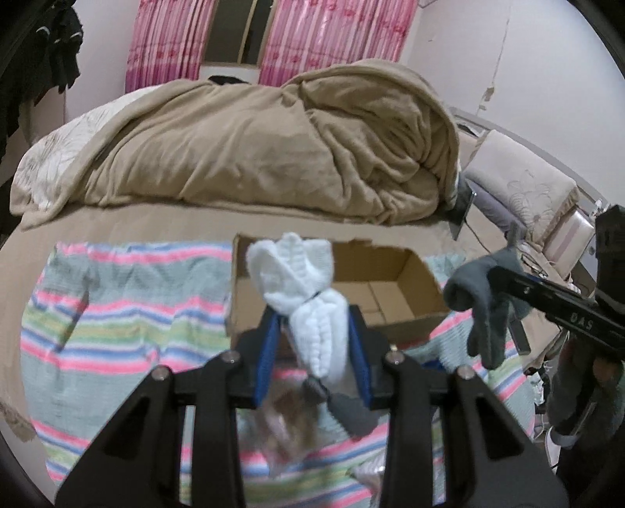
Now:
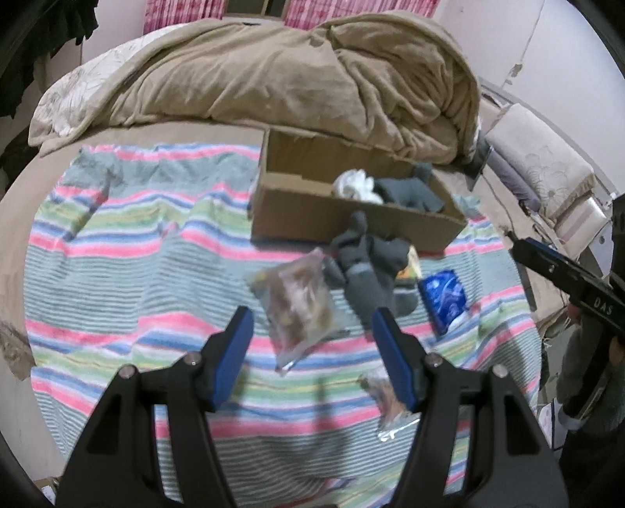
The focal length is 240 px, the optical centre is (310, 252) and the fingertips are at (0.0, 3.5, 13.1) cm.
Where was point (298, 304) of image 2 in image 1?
[281, 432]
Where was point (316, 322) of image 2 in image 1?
[300, 444]
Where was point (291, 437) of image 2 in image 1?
out of view
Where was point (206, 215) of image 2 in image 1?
[185, 339]
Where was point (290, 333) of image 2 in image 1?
[278, 453]
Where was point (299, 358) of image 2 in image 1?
[290, 465]
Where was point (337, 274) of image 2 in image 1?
[318, 392]
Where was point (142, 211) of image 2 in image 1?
[122, 328]
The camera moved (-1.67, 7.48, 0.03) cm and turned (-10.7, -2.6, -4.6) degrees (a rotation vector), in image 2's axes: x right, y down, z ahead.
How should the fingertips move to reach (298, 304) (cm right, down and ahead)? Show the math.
Match in image 1: (281, 432)
Lens distortion: too large to triangulate
Depth ≈ 18.4 cm
Right of the camera = (x − centre x) × depth / focal length = (298 − 310) × 18.4 / 240 = -0.9 cm
Down from the camera = (y − centre y) × depth / focal length = (304 − 252) × 18.4 / 240 = 4.0 cm
From the fingertips = (right, down, depth) − fingertips = (-0.9, 4.0, 18.4) − (0.0, 3.5, 13.1) = (-0.9, 0.5, 5.3) cm
Between the fingers? no
